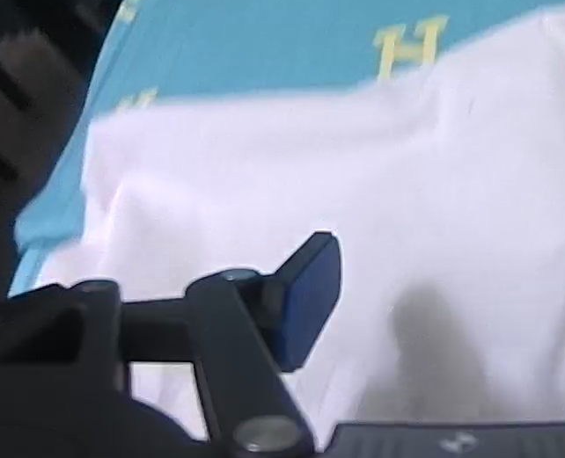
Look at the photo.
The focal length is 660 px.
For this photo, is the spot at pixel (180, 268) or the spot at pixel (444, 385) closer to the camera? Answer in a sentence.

I'd say the spot at pixel (444, 385).

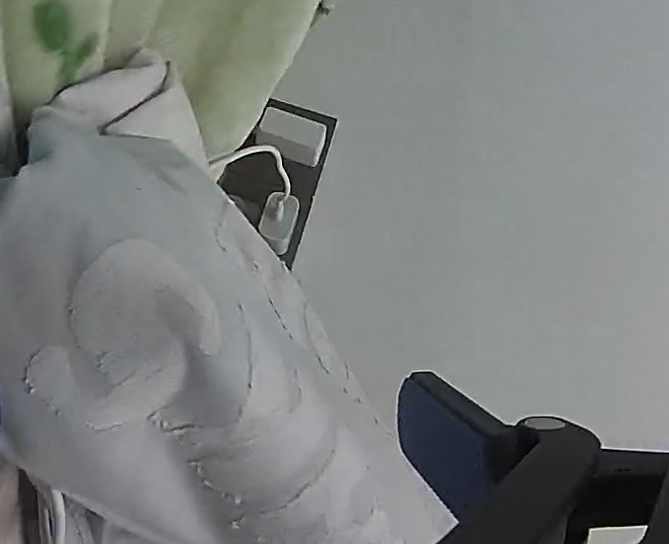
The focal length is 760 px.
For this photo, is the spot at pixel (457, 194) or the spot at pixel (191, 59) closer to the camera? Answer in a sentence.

I'd say the spot at pixel (191, 59).

